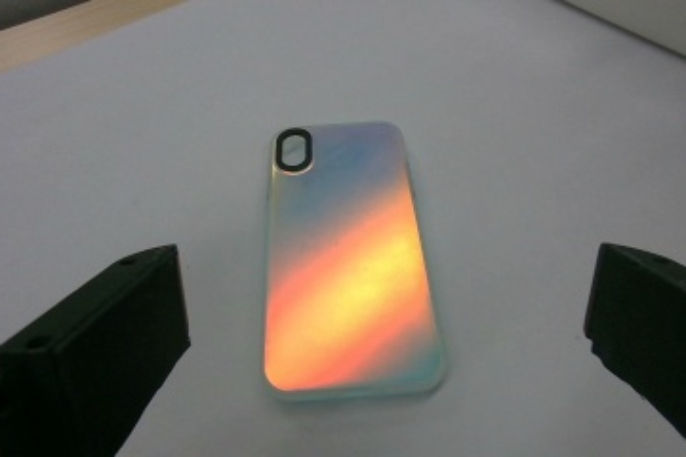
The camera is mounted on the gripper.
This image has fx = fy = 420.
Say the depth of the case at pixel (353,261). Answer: Close to 19.4 cm.
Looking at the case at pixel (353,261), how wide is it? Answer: 7.3 cm or so.
